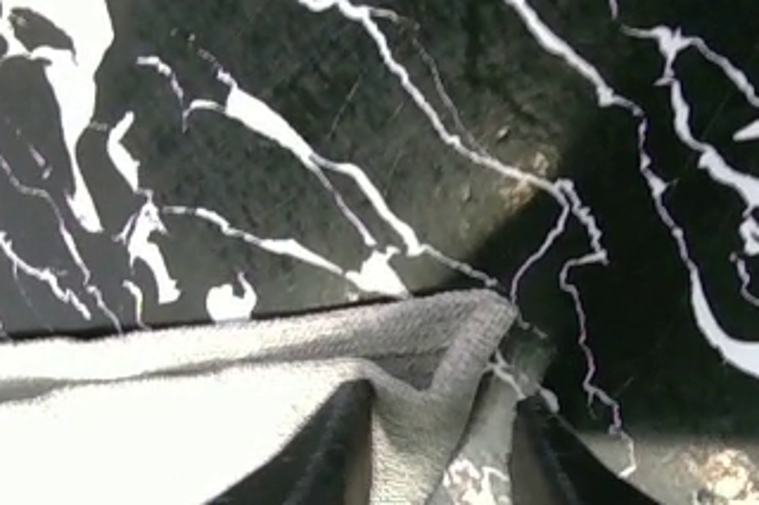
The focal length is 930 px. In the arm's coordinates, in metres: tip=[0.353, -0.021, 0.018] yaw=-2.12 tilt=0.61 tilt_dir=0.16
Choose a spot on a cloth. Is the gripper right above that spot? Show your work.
Cloth: pixel (24, 461)
Where the gripper would land: (441, 402)
Offset right in the picture ≈ -0.105 m
Offset up in the picture ≈ -0.041 m
Picture right, in the arm's axes = (cos(yaw), sin(yaw)) = (cos(-2.12), sin(-2.12)) = (-0.522, -0.853)
Picture up, in the arm's axes = (-sin(yaw), cos(yaw)) = (0.853, -0.522)
Move = offset right × picture right + offset up × picture up = -0.105 × (-0.522, -0.853) + (-0.041) × (0.853, -0.522) = (0.020, 0.111) m
Target = tip + move = (0.353, -0.021) + (0.020, 0.111) = (0.373, 0.090) m
Distance to move = √(0.020² + 0.111²) = 0.113 m
Lined up (within 0.02 m)? 0.113 ≥ 0.02, so no
